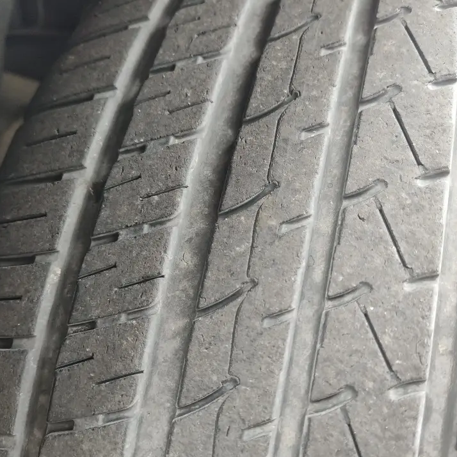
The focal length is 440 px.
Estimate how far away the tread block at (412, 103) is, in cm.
13.4
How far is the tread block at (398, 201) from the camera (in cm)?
12.4
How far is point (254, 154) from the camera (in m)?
0.13
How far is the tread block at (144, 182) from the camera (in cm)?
13.8
